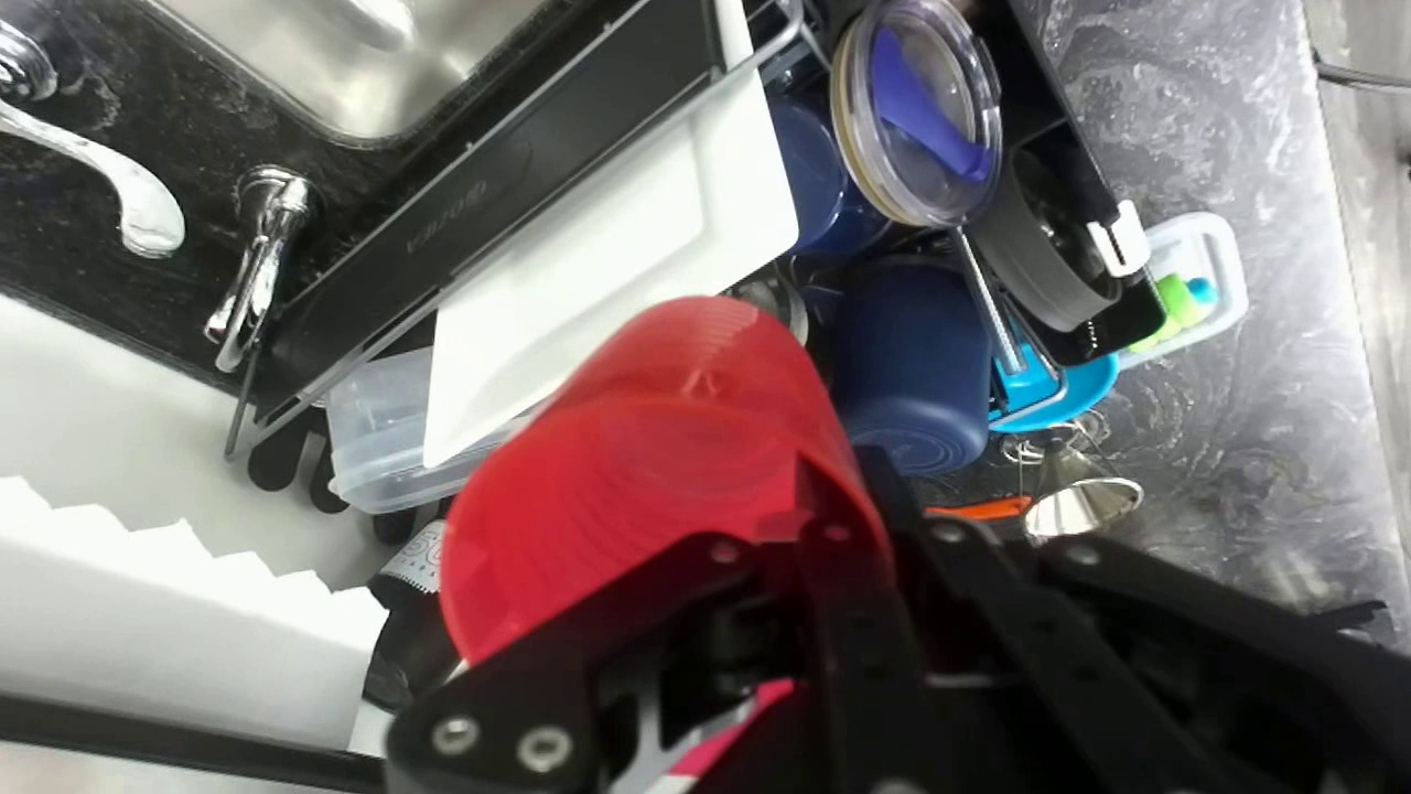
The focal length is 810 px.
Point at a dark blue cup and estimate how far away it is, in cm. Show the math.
Location: (908, 326)
Endpoints: (834, 367), (990, 371)
Apparent size = sqrt((990 - 834)^2 + (371 - 367)^2) = 156 px
True size ≈ 8.5 cm
Depth = focal length * true size / apparent size = 810 * 8.5 / 156 = 44.1 cm
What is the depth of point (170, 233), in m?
0.42
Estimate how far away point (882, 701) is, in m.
0.08
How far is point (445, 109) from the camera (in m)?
0.47
